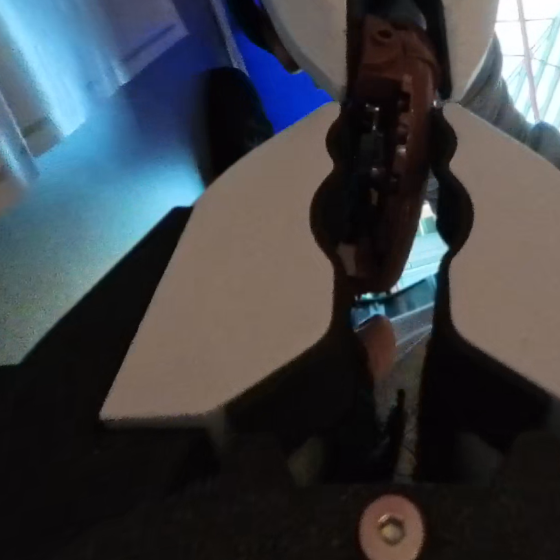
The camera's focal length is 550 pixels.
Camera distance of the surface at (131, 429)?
around 7.3 centimetres
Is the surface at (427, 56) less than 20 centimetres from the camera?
yes
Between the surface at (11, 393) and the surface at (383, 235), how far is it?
around 7.1 centimetres
